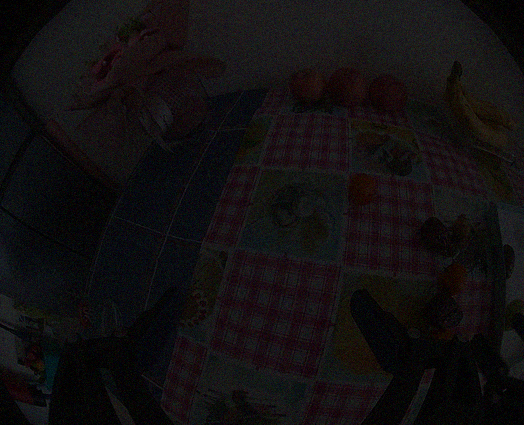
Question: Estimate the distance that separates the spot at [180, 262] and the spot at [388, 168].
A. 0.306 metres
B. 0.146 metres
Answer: A. 0.306 metres

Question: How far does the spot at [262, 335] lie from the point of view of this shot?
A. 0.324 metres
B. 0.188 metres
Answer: B. 0.188 metres

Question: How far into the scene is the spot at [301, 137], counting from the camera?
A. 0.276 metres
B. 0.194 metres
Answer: A. 0.276 metres

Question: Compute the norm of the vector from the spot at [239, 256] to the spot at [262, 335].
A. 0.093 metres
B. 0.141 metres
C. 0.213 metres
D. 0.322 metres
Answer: A. 0.093 metres

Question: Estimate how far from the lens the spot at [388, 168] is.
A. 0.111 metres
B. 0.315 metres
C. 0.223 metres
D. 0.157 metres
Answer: C. 0.223 metres

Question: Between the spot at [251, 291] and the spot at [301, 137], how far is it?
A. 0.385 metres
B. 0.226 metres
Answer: B. 0.226 metres

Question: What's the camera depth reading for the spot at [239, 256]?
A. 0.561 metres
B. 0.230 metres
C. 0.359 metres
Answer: B. 0.230 metres

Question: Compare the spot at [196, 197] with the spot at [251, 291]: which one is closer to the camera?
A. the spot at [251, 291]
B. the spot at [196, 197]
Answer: A. the spot at [251, 291]

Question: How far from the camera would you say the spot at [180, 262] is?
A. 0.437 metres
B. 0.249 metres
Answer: B. 0.249 metres

